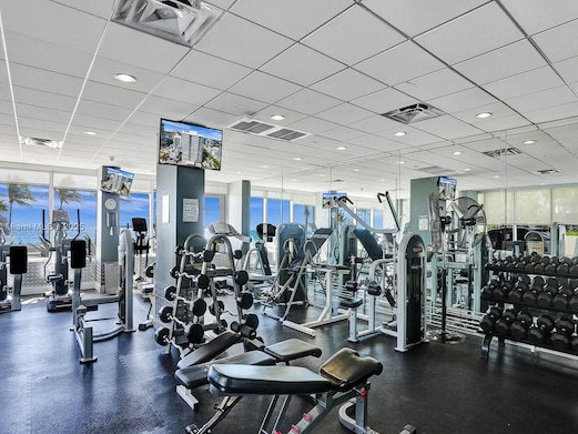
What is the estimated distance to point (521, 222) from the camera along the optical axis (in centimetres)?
1075

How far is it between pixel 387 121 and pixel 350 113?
64cm

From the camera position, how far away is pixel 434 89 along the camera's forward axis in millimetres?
3596

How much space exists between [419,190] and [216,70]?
7038 millimetres

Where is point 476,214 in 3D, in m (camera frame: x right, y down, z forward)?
(2.83, -0.03, 5.10)

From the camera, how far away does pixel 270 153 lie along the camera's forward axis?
683 centimetres

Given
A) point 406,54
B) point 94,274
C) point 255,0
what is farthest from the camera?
point 94,274

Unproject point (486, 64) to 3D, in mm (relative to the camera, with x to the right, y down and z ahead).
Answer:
(1752, -1344, 3042)

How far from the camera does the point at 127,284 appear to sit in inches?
192

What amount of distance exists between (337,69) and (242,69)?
34.9 inches

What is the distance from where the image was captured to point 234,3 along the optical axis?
2304 mm

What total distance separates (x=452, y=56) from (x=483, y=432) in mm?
2994

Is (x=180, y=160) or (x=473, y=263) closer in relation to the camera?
(x=180, y=160)

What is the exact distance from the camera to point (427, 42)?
2701 millimetres

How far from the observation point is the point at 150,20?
255 cm

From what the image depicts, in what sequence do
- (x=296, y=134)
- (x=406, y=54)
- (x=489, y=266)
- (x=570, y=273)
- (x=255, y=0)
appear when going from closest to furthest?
(x=255, y=0) < (x=406, y=54) < (x=570, y=273) < (x=489, y=266) < (x=296, y=134)

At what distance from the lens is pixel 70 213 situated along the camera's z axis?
7.39 metres

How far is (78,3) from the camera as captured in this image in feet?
7.62

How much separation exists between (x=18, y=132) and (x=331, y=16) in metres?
5.46

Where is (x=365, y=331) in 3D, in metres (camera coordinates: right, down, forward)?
(1.10, 1.63, 4.82)

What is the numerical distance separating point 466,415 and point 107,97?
4.75 meters

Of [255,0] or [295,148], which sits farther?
[295,148]

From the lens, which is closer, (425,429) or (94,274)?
(425,429)
